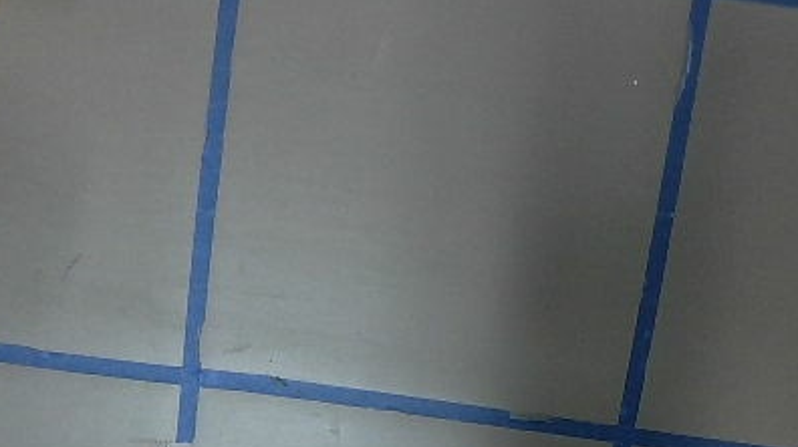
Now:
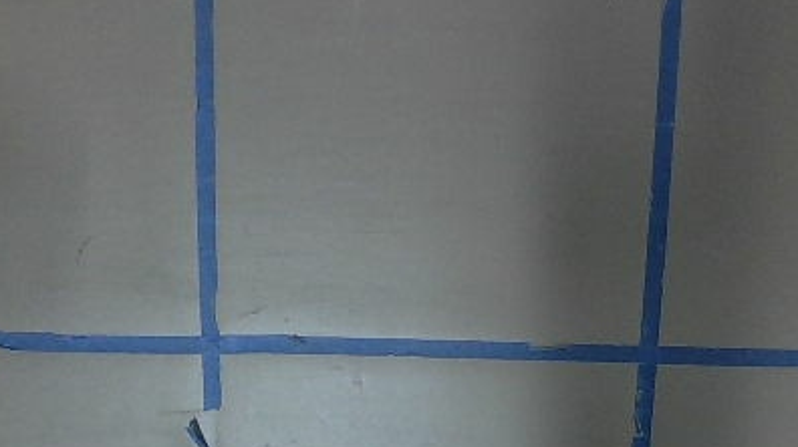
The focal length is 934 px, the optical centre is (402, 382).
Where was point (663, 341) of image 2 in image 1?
[640, 424]
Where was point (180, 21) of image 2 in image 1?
[199, 52]
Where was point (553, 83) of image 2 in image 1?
[561, 161]
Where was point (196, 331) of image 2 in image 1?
[178, 361]
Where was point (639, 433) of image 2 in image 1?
out of view
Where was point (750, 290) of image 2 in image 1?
[729, 384]
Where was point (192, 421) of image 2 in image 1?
out of view
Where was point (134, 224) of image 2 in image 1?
[127, 248]
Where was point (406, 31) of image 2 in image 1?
[423, 91]
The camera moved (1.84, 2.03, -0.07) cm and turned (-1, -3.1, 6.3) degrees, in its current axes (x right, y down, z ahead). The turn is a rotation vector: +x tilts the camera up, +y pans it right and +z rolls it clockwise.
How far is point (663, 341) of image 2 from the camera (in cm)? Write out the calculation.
In image 1: (640, 424)
Lens distortion: small
Without the rotation = (640, 424) rotated by (1, 3.1, -6.3) degrees = (697, 379)
Shift in y = 379 - 341 = 38 px
Pixels from centre = 379 - 382 = -3 px
Depth = (focal length * move down - pixels from centre * move ahead) / shift = (934 * 2.03 - (-3) * (-0.07)) / 38 = (1896.02 - 0.21) / 38 = 1895.81 / 38 = 49.9 cm
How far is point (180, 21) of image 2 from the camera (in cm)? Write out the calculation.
In image 1: (199, 52)
Lens distortion: small
Without the rotation = (199, 52) rotated by (1, 3.1, -6.3) degrees = (215, 59)
Shift in y = 59 - 21 = 38 px
Pixels from centre = 59 - 382 = -323 px
Depth = (focal length * move down - pixels from centre * move ahead) / shift = (934 * 2.03 - (-323) * (-0.07)) / 38 = (1896.02 - 22.61) / 38 = 1873.41 / 38 = 49.3 cm
